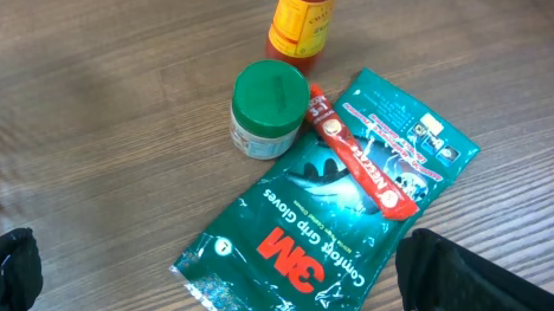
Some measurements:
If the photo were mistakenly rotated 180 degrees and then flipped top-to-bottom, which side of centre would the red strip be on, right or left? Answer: left
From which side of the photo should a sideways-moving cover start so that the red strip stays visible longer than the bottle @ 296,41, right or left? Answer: left
